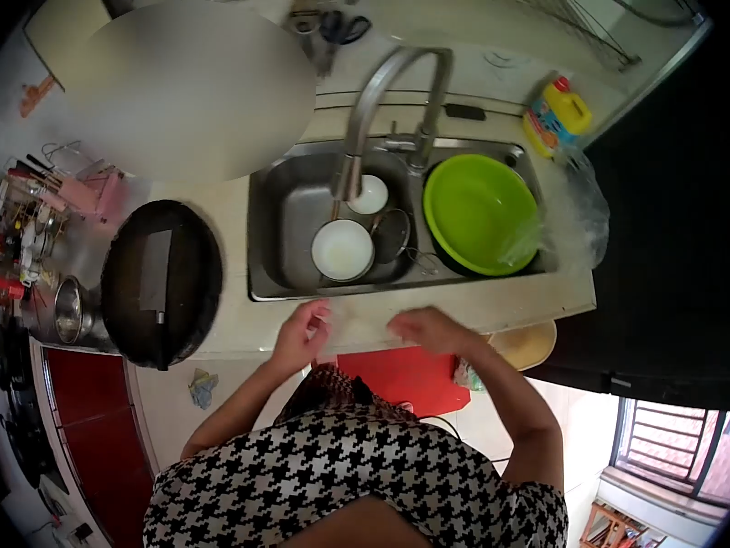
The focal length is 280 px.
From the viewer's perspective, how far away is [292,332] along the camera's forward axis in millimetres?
395

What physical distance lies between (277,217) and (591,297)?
844 mm

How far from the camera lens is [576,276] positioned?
21.70 inches

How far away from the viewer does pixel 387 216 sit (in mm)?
755

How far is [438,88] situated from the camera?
1.223ft

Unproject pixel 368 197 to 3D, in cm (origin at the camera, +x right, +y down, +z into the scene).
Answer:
(0.9, -19.9, 70.9)

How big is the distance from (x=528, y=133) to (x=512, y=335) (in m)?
0.58

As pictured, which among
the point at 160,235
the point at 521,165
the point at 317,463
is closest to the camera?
the point at 317,463

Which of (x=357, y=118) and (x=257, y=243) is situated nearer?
(x=357, y=118)

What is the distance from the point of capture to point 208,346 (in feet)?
1.64

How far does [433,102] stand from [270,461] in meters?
0.55

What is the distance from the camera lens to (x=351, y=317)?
0.53 m

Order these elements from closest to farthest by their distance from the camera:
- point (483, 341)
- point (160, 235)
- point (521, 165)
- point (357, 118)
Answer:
point (357, 118), point (483, 341), point (160, 235), point (521, 165)

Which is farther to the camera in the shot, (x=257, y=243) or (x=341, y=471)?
(x=257, y=243)

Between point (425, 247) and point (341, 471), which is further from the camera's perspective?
point (425, 247)

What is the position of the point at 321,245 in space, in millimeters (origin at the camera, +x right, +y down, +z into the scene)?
(-104, -68, 664)

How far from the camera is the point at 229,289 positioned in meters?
0.52

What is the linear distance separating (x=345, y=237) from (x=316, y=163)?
22.8 cm

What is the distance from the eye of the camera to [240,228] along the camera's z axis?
55.0 cm

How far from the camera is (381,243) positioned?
0.74 m

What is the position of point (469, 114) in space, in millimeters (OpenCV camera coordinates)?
(283, -431, 630)

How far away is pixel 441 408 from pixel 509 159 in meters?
1.12

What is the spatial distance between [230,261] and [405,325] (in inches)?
14.86
